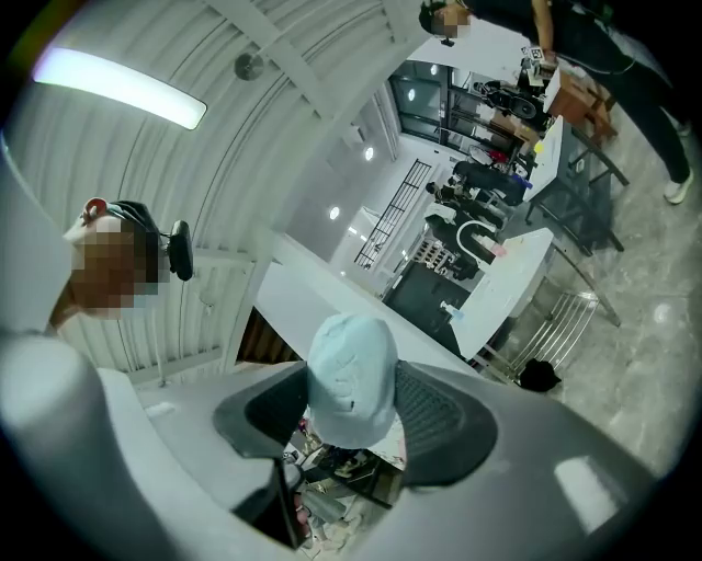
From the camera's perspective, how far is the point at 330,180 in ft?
16.648

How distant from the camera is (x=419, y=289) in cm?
132.6

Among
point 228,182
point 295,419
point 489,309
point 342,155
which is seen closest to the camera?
point 295,419

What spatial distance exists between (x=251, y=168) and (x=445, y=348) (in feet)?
7.567

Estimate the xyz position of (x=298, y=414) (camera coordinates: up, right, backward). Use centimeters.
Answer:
(-9.2, -3.5, -9.1)

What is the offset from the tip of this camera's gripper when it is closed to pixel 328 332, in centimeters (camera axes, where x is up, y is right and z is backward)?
(1.8, -0.7, 0.2)

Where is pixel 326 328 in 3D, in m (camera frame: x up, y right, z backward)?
(-0.032, -0.016, -0.106)

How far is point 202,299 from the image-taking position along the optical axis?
4.974 feet

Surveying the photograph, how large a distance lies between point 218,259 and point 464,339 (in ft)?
6.642

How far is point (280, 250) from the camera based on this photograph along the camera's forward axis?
1.487m

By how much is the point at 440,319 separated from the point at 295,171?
6.322ft

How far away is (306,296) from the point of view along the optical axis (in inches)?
67.82

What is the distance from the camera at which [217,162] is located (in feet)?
3.195

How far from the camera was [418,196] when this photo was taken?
5.882 meters

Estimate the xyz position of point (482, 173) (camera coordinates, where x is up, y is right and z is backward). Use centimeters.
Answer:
(110.8, 137.5, -128.2)

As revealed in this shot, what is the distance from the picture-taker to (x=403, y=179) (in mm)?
6032

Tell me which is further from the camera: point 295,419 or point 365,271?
point 365,271

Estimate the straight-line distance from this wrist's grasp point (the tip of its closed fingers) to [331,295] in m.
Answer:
1.182

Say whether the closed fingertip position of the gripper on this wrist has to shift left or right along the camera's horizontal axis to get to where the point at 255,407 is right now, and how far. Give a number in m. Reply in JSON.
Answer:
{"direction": "left", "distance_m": 0.034}

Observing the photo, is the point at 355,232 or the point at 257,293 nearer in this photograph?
the point at 257,293

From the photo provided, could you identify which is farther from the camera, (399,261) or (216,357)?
(399,261)

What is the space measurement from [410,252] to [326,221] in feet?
11.488

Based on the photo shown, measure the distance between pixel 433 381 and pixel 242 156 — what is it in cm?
183.1

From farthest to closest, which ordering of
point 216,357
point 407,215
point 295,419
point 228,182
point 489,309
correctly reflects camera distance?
1. point 407,215
2. point 216,357
3. point 228,182
4. point 489,309
5. point 295,419

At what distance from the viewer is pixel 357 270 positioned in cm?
261.3

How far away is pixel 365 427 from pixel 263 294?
7.053 feet

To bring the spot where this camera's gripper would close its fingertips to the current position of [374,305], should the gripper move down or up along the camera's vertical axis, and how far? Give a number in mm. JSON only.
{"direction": "down", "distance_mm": 132}
